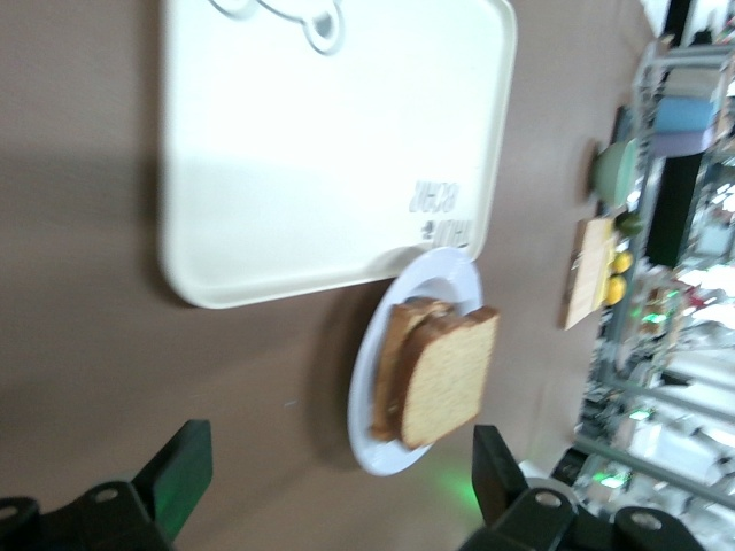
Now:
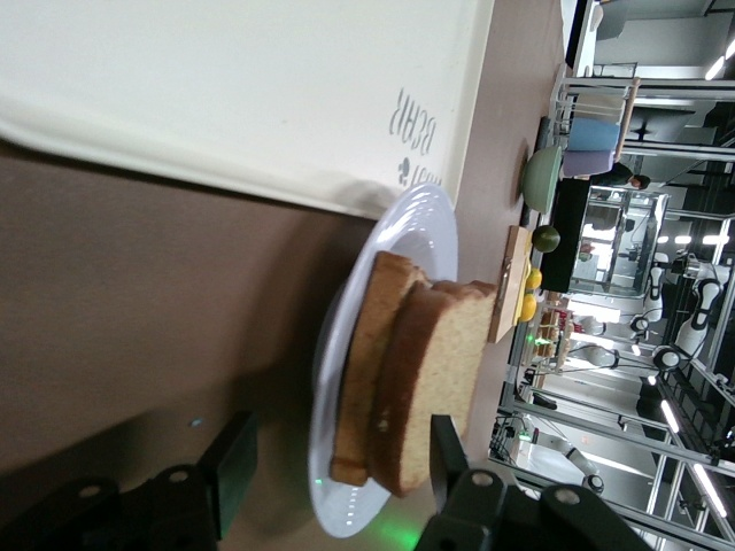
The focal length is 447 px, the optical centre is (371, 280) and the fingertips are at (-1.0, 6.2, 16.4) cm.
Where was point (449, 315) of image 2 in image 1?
[436, 344]
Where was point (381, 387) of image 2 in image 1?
[392, 387]
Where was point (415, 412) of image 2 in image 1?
[411, 403]
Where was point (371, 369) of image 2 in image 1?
[388, 375]
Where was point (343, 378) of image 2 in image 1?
[374, 379]
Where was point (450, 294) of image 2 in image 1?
[438, 330]
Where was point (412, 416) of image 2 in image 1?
[410, 405]
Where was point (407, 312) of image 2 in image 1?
[408, 343]
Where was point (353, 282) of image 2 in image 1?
[375, 326]
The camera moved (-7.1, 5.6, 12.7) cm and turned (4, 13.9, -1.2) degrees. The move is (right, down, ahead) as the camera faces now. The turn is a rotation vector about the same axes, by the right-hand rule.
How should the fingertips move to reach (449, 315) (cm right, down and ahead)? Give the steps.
Same point in image 1: (436, 344)
Lens distortion: small
With the camera's turn undone = (436, 344) rotated by (-4, -13.9, 1.2) degrees = (325, 376)
Disparity in x = 325 − 449 = -124 px
Pixels from centre = 325 − 371 = -46 px
Depth = (focal length × move right − pixels from centre × move ahead) ÷ disparity = (447 × (-7.1) − (-46) × 12.7) ÷ (-124) = (-3173.7 − (-584.2)) ÷ (-124) = -2589.5 ÷ (-124) = 20.9 cm
Right of the camera = (x − centre x) × depth ÷ focal length = (449 − 371) × 20.9 ÷ 447 = 3.6 cm
Down from the camera = (y − centre y) × depth ÷ focal length = (315 − 280) × 20.9 ÷ 447 = 1.6 cm
Offset = (right, down, depth) − fingertips = (3.6, 1.6, 20.9) − (-1.0, 6.2, 16.4) = (4.6, -4.6, 4.5) cm
Between the fingers? no
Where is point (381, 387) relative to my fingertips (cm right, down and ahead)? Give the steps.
Same point in image 1: (392, 387)
Lens distortion: small
With the camera's turn undone = (392, 387) rotated by (-4, -13.9, 1.2) degrees = (279, 422)
Disparity in x = 279 − 381 = -102 px
Pixels from centre = 279 − 371 = -92 px
Depth = (focal length × move right − pixels from centre × move ahead) ÷ disparity = (447 × (-7.1) − (-92) × 12.7) ÷ (-102) = (-3173.7 − (-1168.4)) ÷ (-102) = -2005.3 ÷ (-102) = 19.7 cm
Right of the camera = (x − centre x) × depth ÷ focal length = (381 − 371) × 19.7 ÷ 447 = 0.4 cm
Down from the camera = (y − centre y) × depth ÷ focal length = (387 − 280) × 19.7 ÷ 447 = 4.7 cm
Offset = (right, down, depth) − fingertips = (0.4, 4.7, 19.7) − (-1.0, 6.2, 16.4) = (1.4, -1.5, 3.3) cm
Between the fingers? no
